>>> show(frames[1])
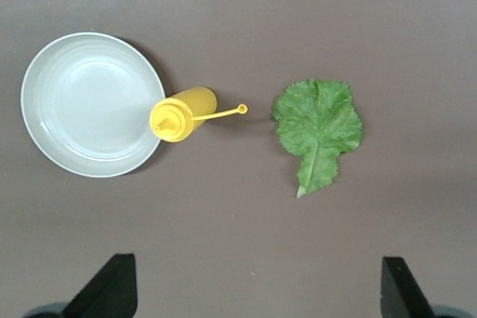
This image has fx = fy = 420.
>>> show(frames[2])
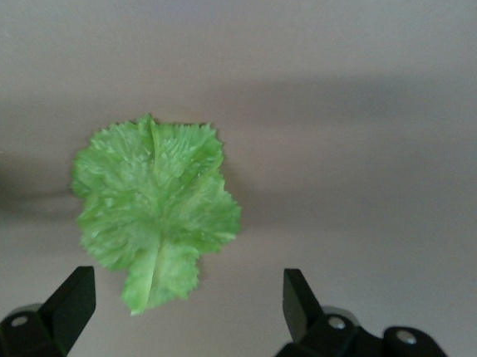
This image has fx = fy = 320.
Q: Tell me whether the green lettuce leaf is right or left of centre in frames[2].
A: left
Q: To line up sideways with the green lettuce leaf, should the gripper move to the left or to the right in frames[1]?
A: right
